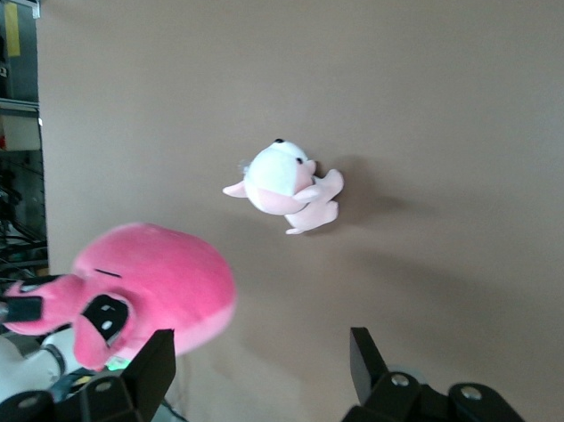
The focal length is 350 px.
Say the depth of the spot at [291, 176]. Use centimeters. 49.4
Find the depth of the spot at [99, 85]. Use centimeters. 105.0
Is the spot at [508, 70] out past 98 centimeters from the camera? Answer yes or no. No.
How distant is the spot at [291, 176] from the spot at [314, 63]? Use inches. 9.7
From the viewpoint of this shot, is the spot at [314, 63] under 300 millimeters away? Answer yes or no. No.
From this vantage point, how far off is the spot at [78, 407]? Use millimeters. 105
